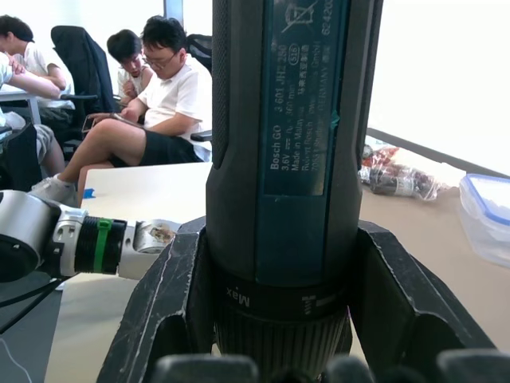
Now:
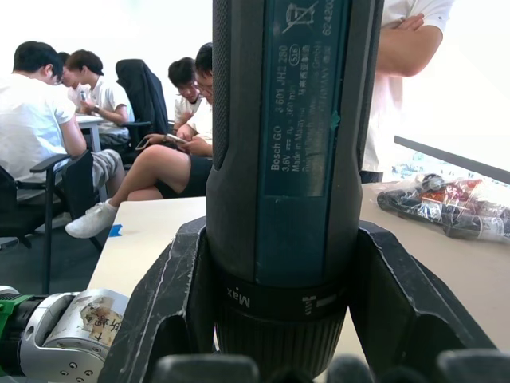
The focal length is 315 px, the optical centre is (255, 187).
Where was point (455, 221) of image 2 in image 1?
[379, 181]
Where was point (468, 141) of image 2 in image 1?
[394, 118]
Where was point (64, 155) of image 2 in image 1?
[4, 128]
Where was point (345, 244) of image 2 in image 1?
on the gripper
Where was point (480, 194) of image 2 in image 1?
[398, 159]
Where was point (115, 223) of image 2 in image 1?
[86, 188]
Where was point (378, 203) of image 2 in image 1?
hidden
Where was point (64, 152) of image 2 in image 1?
[4, 124]
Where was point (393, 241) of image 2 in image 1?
on the gripper
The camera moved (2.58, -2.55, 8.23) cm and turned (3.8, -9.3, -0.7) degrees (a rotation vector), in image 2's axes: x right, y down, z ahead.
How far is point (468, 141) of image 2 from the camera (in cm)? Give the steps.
Match in image 1: (394, 118)
Lens distortion: small
Corrected for the turn = (394, 118) rotated by (-3.8, 9.3, 0.7) degrees = (459, 137)
Disparity in x = 459 - 468 = -9 px, too small to triangulate
Estimated depth ~ 83.7 cm
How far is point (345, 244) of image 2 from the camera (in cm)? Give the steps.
Match in image 1: it moves with the camera, so can't triangulate
Estimated depth ~ 7.0 cm
